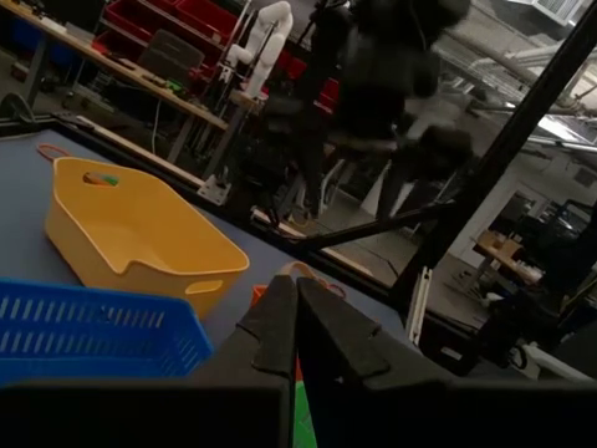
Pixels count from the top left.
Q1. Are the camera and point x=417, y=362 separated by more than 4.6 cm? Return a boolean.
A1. true

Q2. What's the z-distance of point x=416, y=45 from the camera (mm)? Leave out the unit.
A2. 361

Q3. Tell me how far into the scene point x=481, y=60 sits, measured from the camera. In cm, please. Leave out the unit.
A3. 441.1

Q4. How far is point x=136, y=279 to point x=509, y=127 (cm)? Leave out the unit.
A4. 69.3

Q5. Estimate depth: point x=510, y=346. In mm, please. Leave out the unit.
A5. 869

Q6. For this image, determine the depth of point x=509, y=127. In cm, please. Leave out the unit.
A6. 74.5

